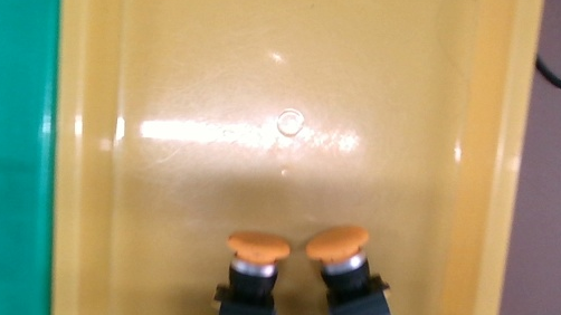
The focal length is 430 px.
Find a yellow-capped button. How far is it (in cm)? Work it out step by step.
Position in the image: (335, 245)
Edges: (308, 256), (367, 232)
Apparent size = sqrt((367 - 308)^2 + (256 - 232)^2) = 64 px
Actual size ≈ 3.8 cm
Depth = focal length * actual size / apparent size = 430 * 3.8 / 64 = 25.5 cm
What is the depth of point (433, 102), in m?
0.271
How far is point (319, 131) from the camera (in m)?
0.273
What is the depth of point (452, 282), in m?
0.278
